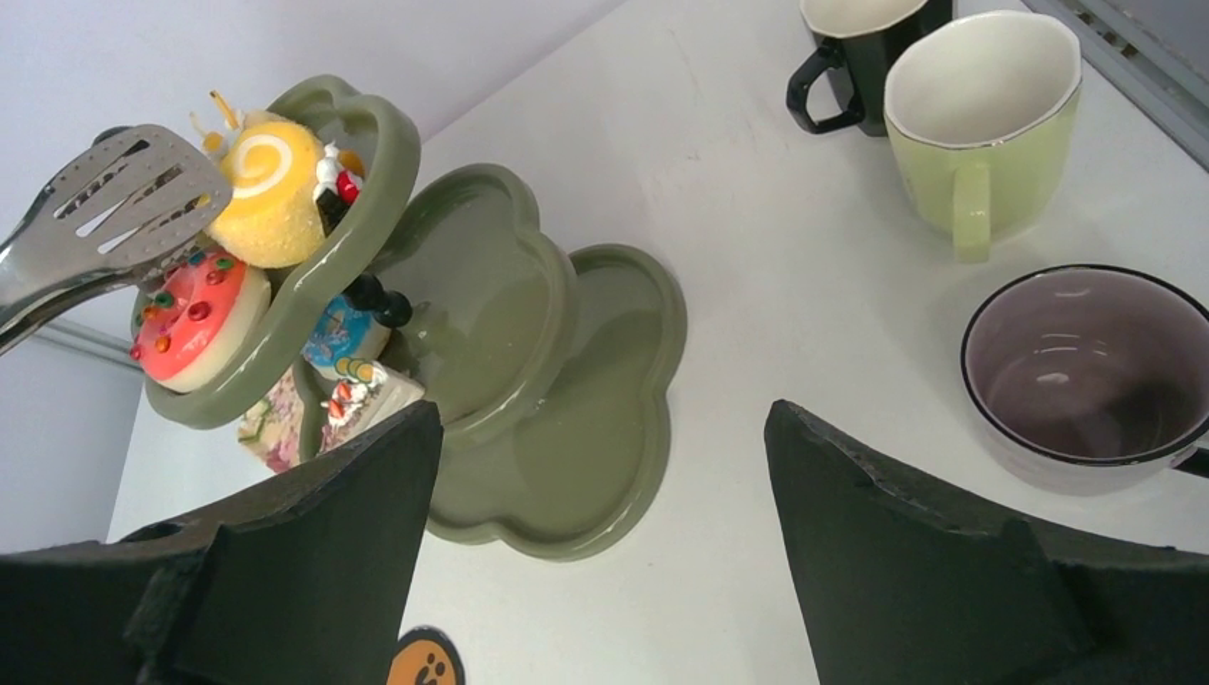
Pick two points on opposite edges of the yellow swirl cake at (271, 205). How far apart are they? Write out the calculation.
Real size ≈ 6.6 cm
Edges: (259, 267), (288, 120)
Apparent size = √((288 - 259)² + (267 - 120)²) = 150 px
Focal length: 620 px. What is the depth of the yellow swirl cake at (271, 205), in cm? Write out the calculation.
Depth = focal length · real size / apparent size = 620 · 6.6 / 150 = 27.3 cm
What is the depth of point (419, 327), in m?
0.392
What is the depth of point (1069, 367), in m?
0.311
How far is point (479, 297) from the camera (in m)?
0.378
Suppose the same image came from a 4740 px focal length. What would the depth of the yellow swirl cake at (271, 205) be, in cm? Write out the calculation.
Depth = focal length · real size / apparent size = 4740 · 6.6 / 150 = 208.6 cm
